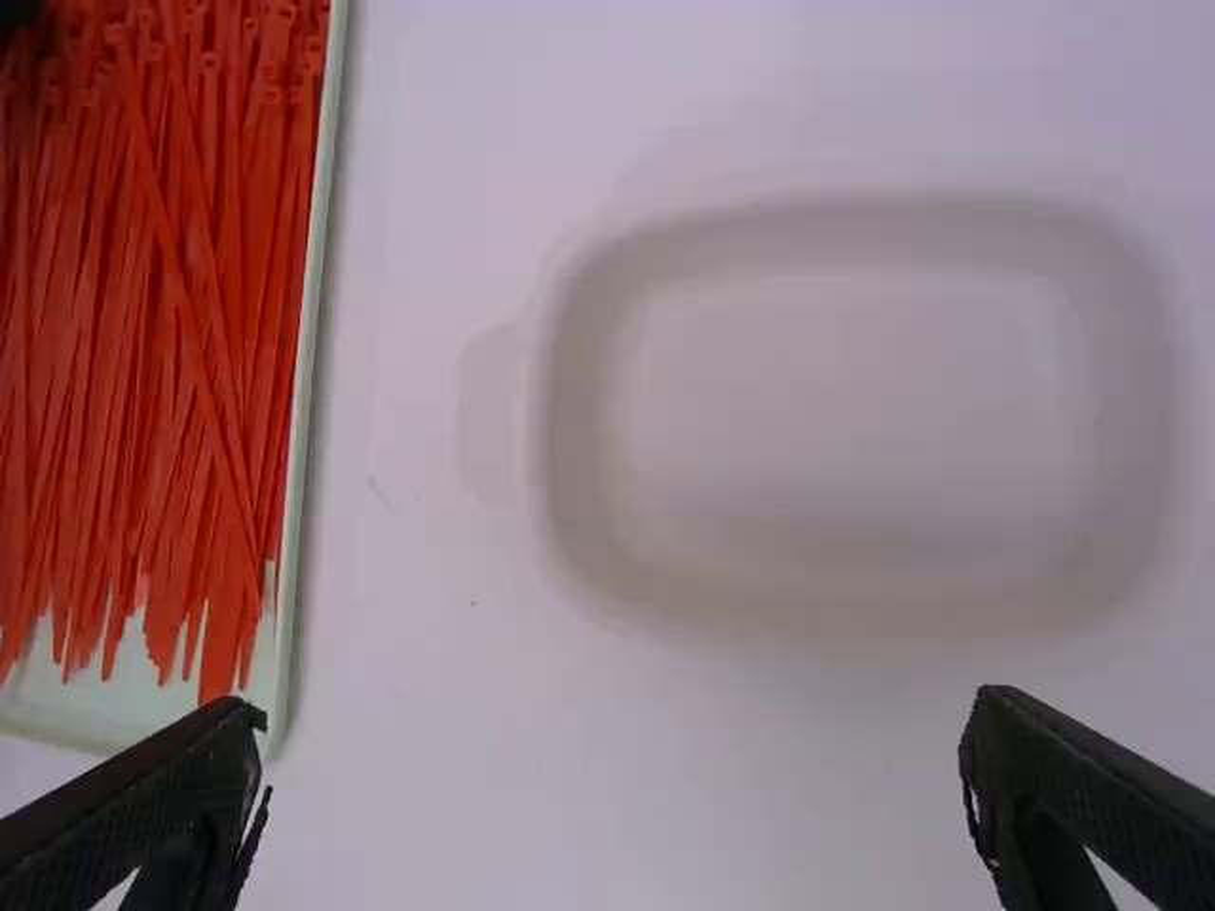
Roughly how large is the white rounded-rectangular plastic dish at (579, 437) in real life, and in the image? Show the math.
Physical size ≈ 18.8 cm
Edge pixels: (542, 416), (1176, 416)
Apparent size = 1176 - 542 = 634 px
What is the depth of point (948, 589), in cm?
24.1
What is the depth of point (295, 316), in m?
0.310
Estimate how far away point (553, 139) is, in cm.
28.9
